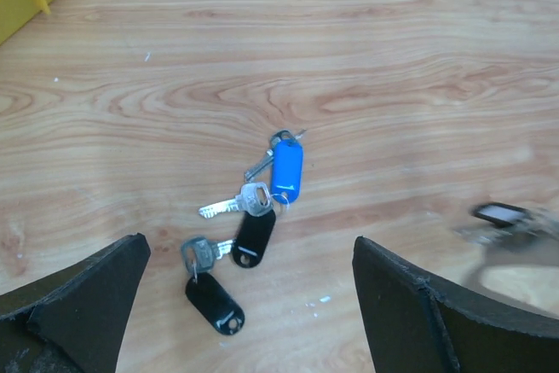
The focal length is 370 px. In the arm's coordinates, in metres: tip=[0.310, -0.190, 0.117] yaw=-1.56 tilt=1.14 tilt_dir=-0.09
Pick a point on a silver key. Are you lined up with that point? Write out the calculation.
Silver key: pixel (201, 251)
Going straight down, the gripper lands at: (210, 262)
Gap right in the image ≈ -0.007 m
Gap up in the image ≈ 0.007 m
Image right, in the arm's axes = (cos(yaw), sin(yaw)) = (cos(-1.56), sin(-1.56)) = (0.011, -1.000)
Image up, in the arm's axes = (-sin(yaw), cos(yaw)) = (1.000, 0.011)
Move = gap right × image right + gap up × image up = -0.007 × (0.011, -1.000) + 0.007 × (1.000, 0.011) = (0.007, 0.007) m
Target = tip + move = (0.310, -0.190) + (0.007, 0.007) = (0.317, -0.183) m
Distance to move = √(0.007² + 0.007²) = 0.010 m
Lined up (within 0.02 m)? 0.010 < 0.02, so yes
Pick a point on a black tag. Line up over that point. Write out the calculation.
Black tag: pixel (206, 294)
Going straight down, the gripper lands at: (210, 262)
Gap right in the image ≈ -0.003 m
Gap up in the image ≈ -0.021 m
Image right, in the arm's axes = (cos(yaw), sin(yaw)) = (cos(-1.56), sin(-1.56)) = (0.011, -1.000)
Image up, in the arm's axes = (-sin(yaw), cos(yaw)) = (1.000, 0.011)
Move = gap right × image right + gap up × image up = -0.003 × (0.011, -1.000) + (-0.021) × (1.000, 0.011) = (-0.021, 0.003) m
Target = tip + move = (0.310, -0.190) + (-0.021, 0.003) = (0.289, -0.187) m
Distance to move = √((-0.021)² + 0.003²) = 0.021 m
Lined up before moving (within 0.02 m)? 0.021 ≥ 0.02, so no
